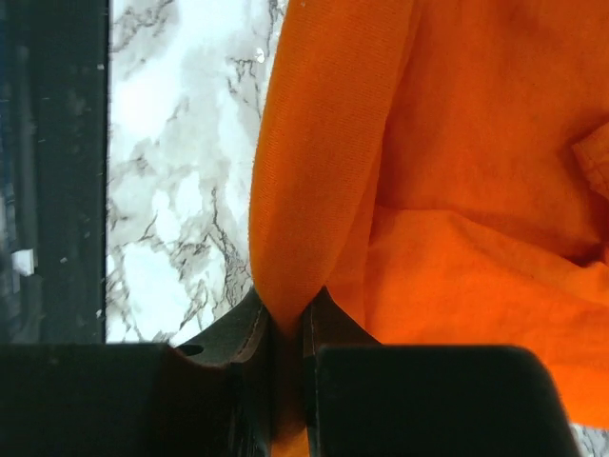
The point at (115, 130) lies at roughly nineteen centimetres from the camera.
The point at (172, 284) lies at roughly twenty centimetres from the camera.
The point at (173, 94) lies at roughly eighteen centimetres from the camera.
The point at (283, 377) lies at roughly eleven centimetres from the camera.
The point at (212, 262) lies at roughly twenty centimetres from the camera.
